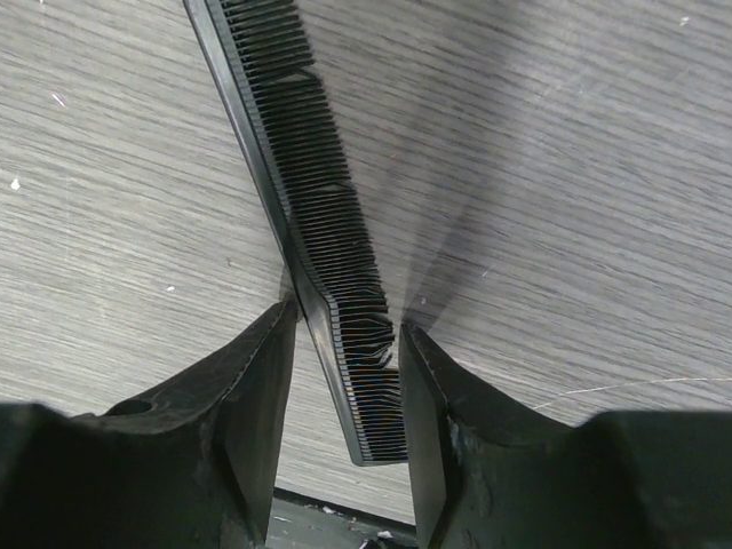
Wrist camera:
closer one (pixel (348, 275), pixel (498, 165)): pixel (498, 165)
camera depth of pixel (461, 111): 10.6 cm
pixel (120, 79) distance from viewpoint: 11.0 cm
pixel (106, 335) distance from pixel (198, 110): 9.7 cm
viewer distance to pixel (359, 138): 11.3 cm
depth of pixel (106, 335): 17.0 cm
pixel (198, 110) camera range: 11.3 cm
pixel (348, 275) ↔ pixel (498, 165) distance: 5.0 cm
